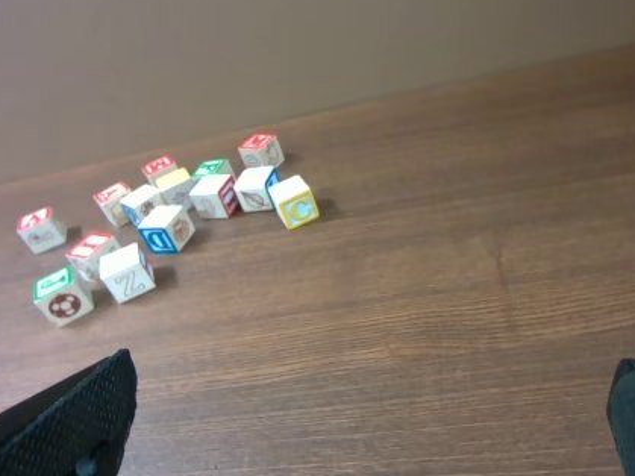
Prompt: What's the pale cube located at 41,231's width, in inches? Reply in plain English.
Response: The pale cube located at 41,231 is approximately 1.5 in in width.

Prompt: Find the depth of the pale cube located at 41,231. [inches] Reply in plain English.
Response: Measured from the camera, the pale cube located at 41,231 is 18.6 in away.

